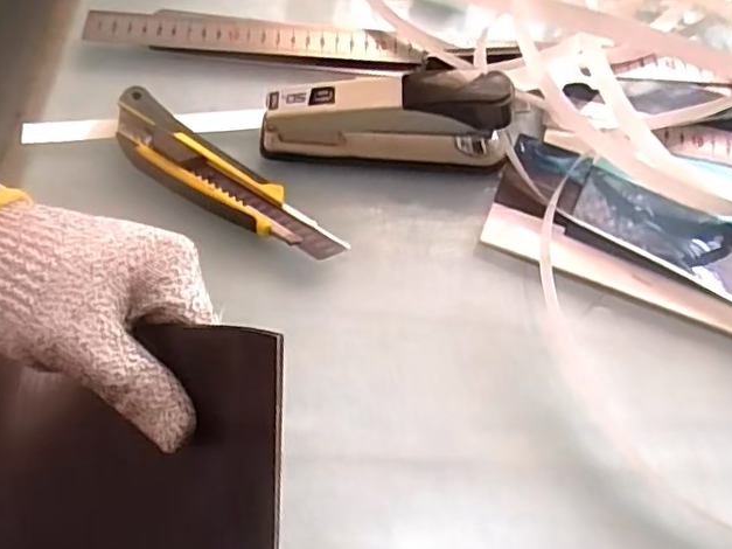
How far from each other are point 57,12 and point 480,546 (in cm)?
42.7

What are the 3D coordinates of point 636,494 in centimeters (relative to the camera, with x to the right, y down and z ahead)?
(14.3, 11.6, 36.4)

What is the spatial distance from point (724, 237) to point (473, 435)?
212 millimetres

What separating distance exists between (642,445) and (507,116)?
0.199 m

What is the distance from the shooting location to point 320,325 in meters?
0.389

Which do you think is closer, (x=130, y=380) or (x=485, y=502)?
(x=130, y=380)

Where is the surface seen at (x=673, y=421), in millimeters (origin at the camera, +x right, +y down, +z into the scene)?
(171, 81, 384)

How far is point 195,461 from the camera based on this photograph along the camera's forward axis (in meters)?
0.481

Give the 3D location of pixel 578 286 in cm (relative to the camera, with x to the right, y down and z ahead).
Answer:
(12.5, 0.7, 40.6)

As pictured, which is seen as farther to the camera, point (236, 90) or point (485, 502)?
point (236, 90)

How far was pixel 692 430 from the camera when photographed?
1.258 feet

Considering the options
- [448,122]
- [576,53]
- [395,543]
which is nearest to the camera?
[395,543]

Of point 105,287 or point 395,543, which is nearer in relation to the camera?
point 105,287

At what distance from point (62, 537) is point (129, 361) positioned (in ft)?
0.922

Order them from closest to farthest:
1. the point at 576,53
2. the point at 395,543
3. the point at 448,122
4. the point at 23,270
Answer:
1. the point at 23,270
2. the point at 395,543
3. the point at 448,122
4. the point at 576,53

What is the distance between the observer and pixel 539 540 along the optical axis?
352mm

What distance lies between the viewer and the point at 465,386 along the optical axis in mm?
380

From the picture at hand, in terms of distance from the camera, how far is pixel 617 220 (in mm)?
440

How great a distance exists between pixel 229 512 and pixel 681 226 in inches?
14.18

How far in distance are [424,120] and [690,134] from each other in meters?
0.184

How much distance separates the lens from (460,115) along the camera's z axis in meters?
0.400

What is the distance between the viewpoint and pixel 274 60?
462 mm

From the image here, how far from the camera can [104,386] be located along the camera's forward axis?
248mm
